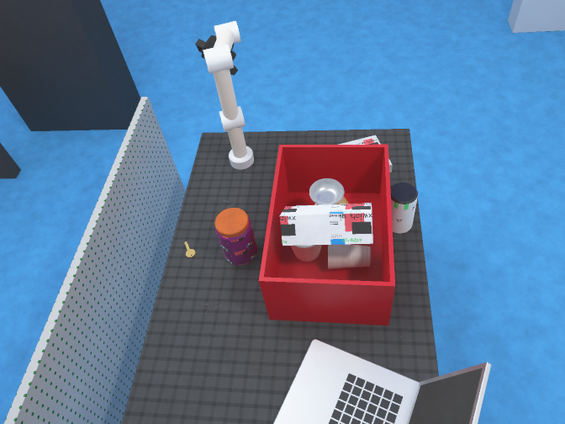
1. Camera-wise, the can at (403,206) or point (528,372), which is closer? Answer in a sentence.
Between the can at (403,206) and point (528,372), the one that comes first in depth is the can at (403,206).
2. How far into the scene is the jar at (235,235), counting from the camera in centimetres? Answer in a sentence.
From the lens, the jar at (235,235) is about 105.7 centimetres away.
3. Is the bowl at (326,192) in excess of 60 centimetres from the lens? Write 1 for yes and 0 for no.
1
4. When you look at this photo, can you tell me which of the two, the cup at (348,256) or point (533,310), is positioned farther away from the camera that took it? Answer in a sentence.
Checking the cup at (348,256) against point (533,310), the farther from the camera turns out to be point (533,310).
